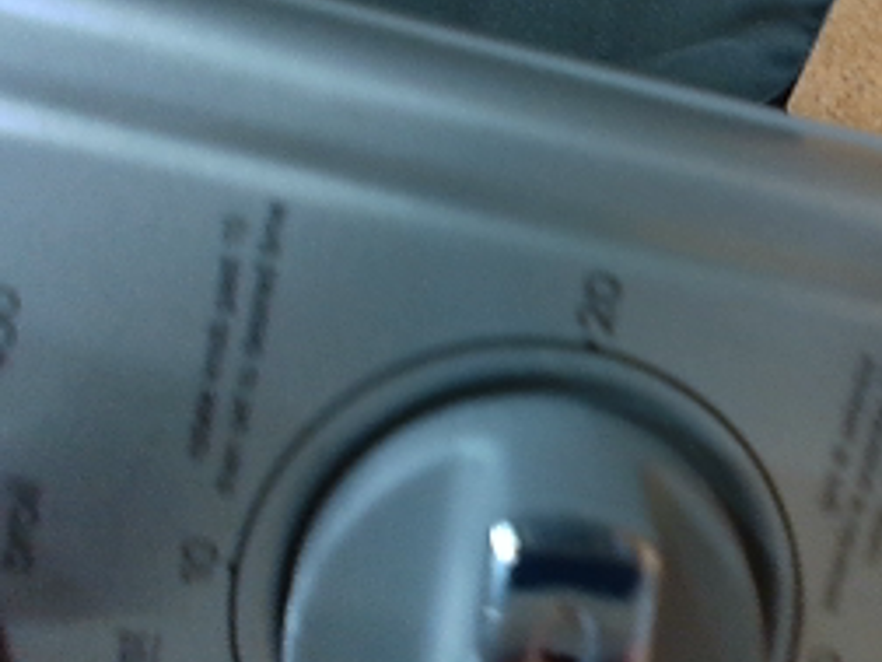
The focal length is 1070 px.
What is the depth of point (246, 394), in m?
0.08
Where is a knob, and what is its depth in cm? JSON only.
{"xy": [523, 548], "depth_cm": 6.4}
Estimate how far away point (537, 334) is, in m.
0.08
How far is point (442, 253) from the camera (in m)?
0.08
